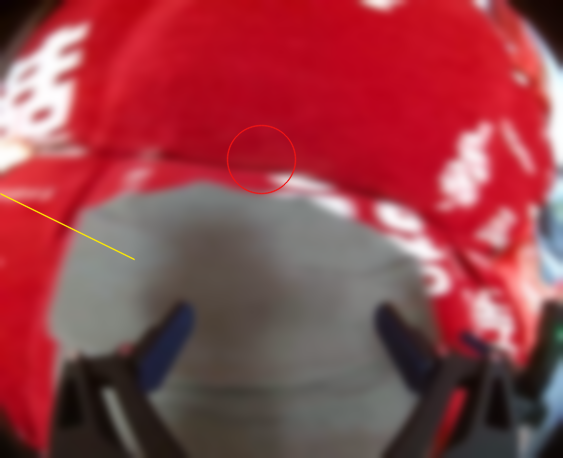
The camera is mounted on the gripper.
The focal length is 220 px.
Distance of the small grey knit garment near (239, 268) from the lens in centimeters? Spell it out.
Twenty-two centimetres
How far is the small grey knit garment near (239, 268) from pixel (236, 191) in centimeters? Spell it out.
Eleven centimetres
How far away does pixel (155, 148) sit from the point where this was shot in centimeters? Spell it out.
Twenty-eight centimetres
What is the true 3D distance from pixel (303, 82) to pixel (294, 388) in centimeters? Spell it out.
Thirty-three centimetres
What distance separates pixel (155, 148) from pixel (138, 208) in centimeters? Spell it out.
Thirteen centimetres
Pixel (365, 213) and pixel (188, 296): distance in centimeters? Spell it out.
Twenty-nine centimetres
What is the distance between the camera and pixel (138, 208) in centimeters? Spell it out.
Twenty-one centimetres
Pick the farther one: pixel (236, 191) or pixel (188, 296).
Pixel (236, 191)
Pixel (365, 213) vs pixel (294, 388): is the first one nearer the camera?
No
